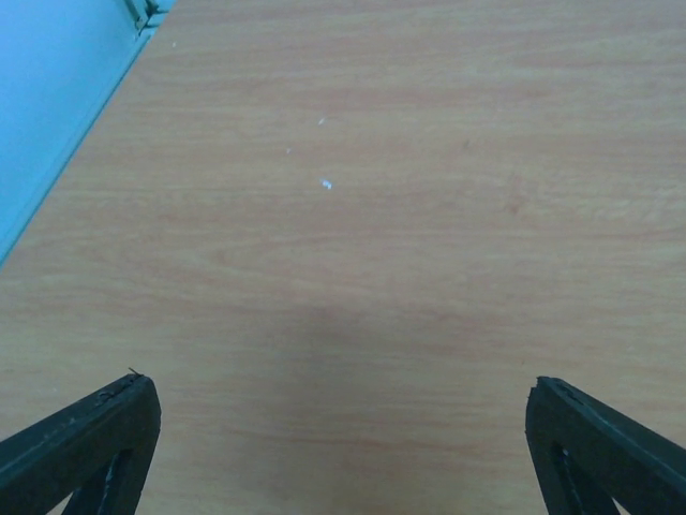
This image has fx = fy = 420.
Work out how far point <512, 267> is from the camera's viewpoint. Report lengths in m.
0.213 metres

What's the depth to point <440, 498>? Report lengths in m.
0.162 metres

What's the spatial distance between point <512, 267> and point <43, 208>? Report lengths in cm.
30.8 centimetres

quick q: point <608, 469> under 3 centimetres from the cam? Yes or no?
no

